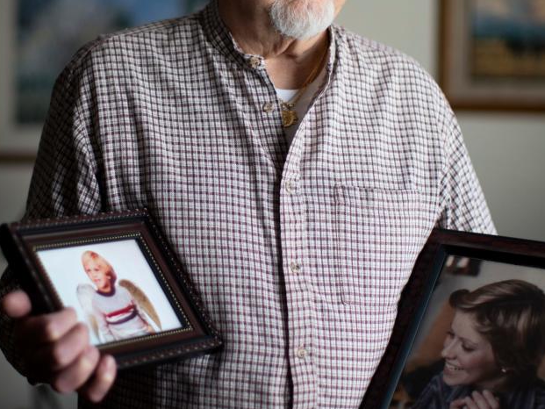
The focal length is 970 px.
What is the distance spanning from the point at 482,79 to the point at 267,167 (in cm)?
215

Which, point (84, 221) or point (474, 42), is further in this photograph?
point (474, 42)

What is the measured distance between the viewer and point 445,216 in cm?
141

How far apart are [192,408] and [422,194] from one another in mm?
430

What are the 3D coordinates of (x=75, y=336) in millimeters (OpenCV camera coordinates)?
(-211, 141, 1049)

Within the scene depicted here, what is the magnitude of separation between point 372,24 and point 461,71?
0.34 metres

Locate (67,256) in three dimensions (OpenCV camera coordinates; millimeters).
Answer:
(-239, 61, 1131)

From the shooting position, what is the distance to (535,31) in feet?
10.6

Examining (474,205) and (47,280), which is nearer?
(47,280)

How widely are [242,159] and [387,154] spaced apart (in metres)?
0.21

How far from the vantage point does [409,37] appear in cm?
330

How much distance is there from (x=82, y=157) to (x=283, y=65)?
1.04ft

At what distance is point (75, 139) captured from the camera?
4.23ft

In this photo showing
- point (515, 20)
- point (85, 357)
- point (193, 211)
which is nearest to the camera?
point (85, 357)

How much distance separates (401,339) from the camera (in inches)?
50.2

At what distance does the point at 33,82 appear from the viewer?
358 cm

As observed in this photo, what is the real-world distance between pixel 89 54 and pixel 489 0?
2186 mm

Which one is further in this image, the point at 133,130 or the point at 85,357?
the point at 133,130

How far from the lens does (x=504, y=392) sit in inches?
47.0

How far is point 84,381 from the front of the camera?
1068 mm

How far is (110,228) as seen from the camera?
119 cm

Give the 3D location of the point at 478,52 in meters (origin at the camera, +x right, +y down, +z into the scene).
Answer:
(0.69, -0.51, 3.26)

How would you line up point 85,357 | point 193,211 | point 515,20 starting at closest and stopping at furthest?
point 85,357, point 193,211, point 515,20
